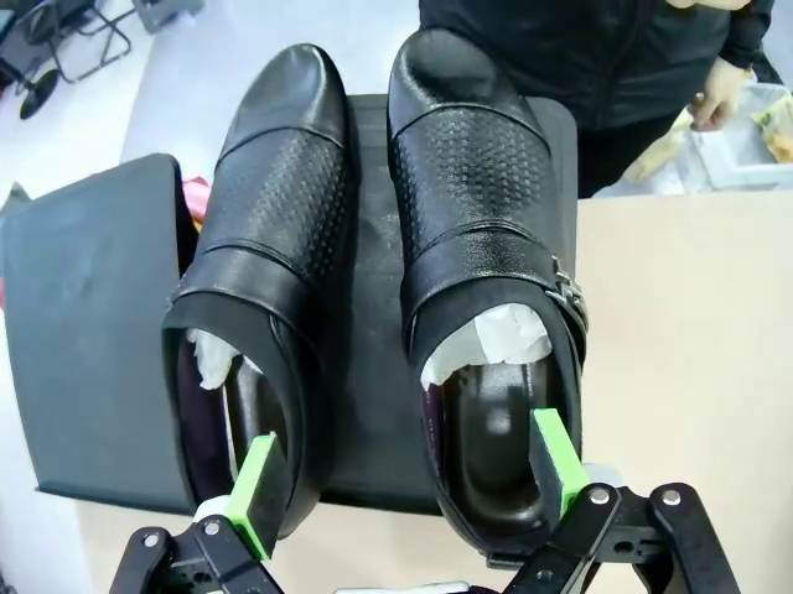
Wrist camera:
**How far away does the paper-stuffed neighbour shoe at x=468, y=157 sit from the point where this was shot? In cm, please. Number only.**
18.7

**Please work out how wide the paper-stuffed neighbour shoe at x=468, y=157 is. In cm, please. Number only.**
6.8

